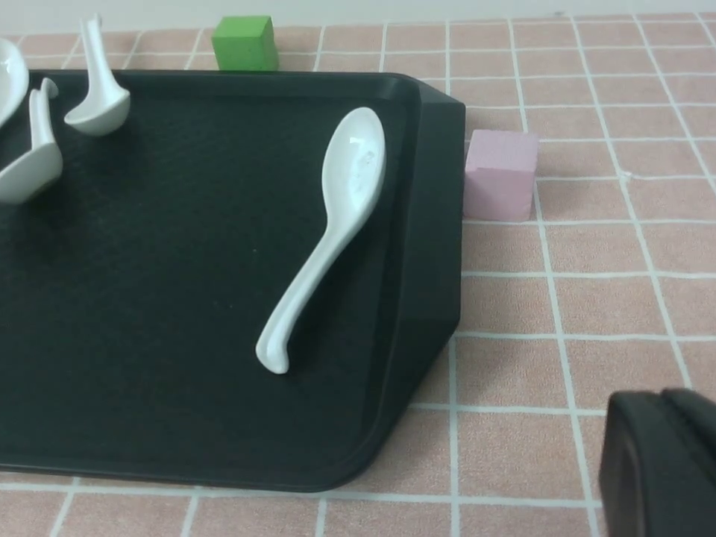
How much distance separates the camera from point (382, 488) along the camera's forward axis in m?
0.247

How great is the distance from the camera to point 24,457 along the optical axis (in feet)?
0.848

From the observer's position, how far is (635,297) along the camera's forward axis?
307 mm

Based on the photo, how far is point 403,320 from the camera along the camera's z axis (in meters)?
0.263

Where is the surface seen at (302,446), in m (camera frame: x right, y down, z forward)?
(-0.021, 0.069, 0.262)

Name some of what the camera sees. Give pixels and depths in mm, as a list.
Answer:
- black tray (430, 223): 304 mm

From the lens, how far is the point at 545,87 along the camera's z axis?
17.60 inches

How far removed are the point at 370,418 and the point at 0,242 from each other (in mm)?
229

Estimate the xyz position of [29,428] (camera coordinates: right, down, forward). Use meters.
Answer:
(-0.133, 0.065, 0.277)

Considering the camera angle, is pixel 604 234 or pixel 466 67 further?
pixel 466 67

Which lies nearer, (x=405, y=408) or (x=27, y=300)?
(x=405, y=408)

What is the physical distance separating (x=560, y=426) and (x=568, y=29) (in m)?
0.351

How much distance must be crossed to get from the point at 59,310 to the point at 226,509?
14.0 cm

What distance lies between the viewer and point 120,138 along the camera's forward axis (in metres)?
0.430

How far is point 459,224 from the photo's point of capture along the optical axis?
30.3 centimetres

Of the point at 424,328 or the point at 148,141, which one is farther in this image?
the point at 148,141

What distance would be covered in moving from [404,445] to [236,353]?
0.086 m

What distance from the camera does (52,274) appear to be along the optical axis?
34.3cm
